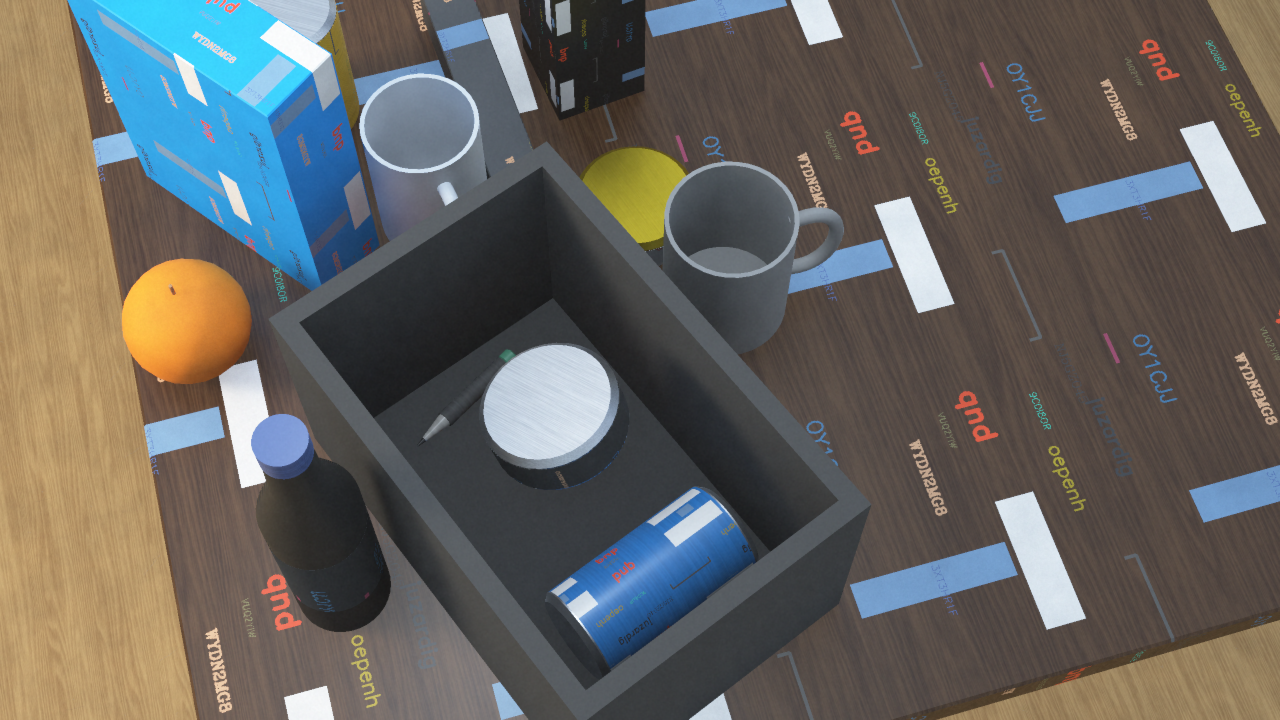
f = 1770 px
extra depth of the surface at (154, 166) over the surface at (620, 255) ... 0.19 m
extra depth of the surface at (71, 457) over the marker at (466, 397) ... 0.99 m
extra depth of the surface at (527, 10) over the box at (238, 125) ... 0.19 m
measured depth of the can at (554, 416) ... 1.03 m
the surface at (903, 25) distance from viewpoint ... 1.33 m
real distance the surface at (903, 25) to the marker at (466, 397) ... 0.45 m
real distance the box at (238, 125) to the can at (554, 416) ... 0.26 m
